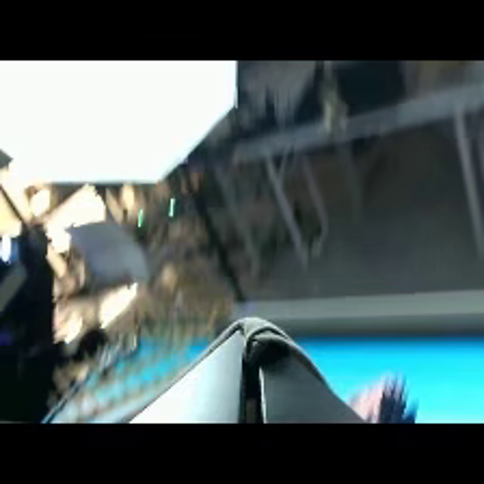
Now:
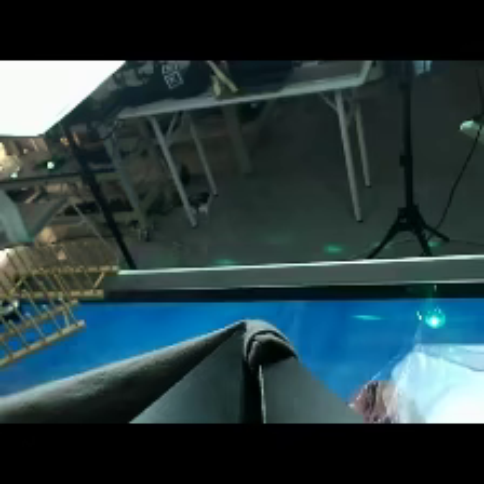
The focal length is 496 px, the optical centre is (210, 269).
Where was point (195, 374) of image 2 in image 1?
on the gripper
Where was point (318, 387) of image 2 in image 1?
on the gripper
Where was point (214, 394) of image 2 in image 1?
on the gripper
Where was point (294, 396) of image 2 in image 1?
on the gripper
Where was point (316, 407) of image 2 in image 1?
on the gripper
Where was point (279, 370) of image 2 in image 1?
on the gripper
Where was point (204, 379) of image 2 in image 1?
on the gripper
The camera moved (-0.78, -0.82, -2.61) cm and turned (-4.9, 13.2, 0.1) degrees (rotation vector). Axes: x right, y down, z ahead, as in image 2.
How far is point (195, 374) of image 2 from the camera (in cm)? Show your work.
In image 1: it moves with the camera, so can't triangulate
Depth by eye ≈ 12.7 cm
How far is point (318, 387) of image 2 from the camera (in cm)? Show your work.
In image 1: it moves with the camera, so can't triangulate
Depth by eye ≈ 12.0 cm
